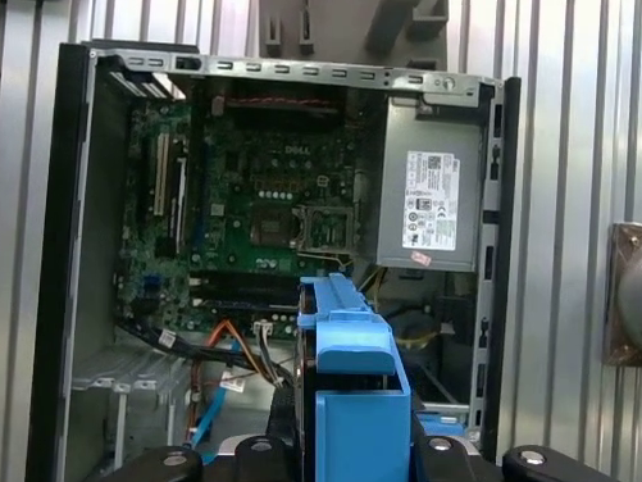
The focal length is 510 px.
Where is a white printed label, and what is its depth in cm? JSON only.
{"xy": [432, 172], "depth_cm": 40.7}
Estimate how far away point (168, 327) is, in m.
0.538
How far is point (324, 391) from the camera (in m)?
0.115
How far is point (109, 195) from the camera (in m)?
0.486
